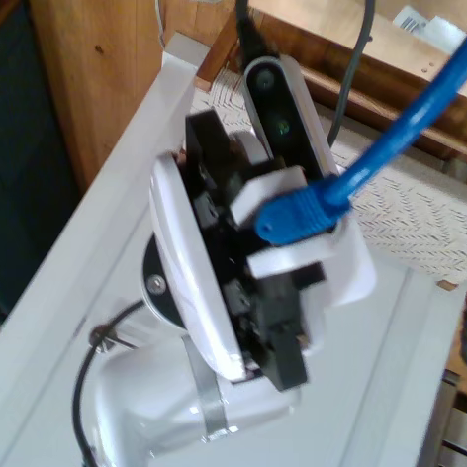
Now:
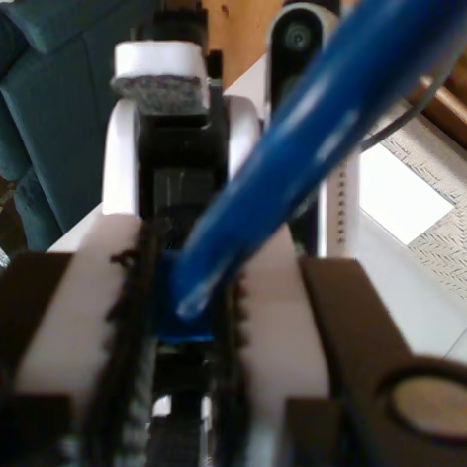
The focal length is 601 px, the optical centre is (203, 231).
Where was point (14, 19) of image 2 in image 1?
out of view
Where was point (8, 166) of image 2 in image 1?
out of view
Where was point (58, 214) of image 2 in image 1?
out of view
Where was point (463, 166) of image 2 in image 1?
[363, 141]
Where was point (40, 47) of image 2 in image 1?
out of view
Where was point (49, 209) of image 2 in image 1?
out of view
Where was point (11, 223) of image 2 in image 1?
out of view
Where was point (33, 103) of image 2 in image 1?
out of view
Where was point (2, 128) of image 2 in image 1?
out of view
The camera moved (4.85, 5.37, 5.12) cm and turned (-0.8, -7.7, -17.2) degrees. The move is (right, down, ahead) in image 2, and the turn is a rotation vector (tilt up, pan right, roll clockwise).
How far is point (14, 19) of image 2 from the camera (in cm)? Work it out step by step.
In image 1: out of view, so can't triangulate
Depth ~ 176.4 cm
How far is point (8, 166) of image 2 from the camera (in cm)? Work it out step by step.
In image 1: out of view, so can't triangulate
Depth ~ 230.3 cm
